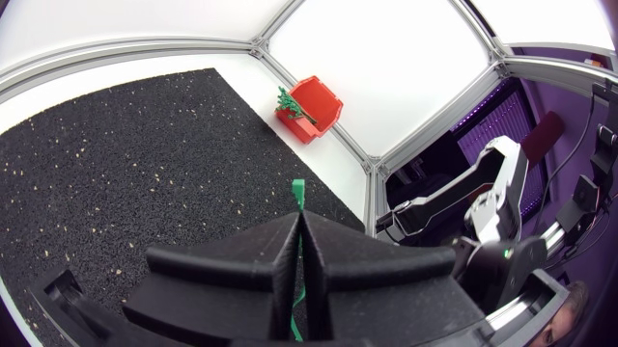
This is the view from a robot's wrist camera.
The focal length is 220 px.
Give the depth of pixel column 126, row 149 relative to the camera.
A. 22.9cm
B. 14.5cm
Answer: A. 22.9cm
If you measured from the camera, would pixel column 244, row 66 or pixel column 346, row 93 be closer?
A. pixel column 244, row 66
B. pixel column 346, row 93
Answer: A. pixel column 244, row 66
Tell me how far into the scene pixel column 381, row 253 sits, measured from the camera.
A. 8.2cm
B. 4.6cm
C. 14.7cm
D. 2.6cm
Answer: B. 4.6cm
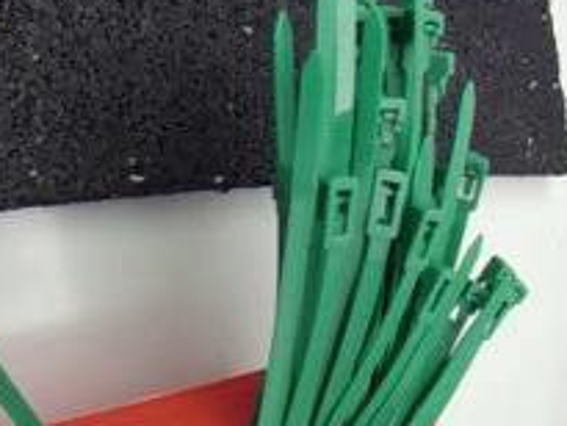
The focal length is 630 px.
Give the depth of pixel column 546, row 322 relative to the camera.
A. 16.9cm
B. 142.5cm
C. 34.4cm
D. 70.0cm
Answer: C. 34.4cm
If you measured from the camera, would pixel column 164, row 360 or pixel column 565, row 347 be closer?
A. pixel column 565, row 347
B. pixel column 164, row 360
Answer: B. pixel column 164, row 360
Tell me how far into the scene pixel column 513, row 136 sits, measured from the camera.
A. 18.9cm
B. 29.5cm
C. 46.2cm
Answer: B. 29.5cm
